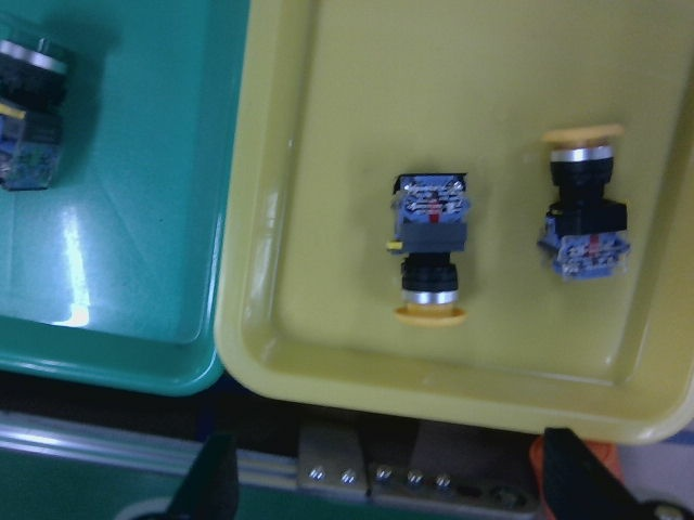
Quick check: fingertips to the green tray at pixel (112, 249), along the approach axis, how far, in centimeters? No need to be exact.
12 cm
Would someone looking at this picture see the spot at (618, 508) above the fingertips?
no
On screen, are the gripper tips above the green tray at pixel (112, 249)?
no
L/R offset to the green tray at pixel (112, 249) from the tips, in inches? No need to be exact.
6 in left
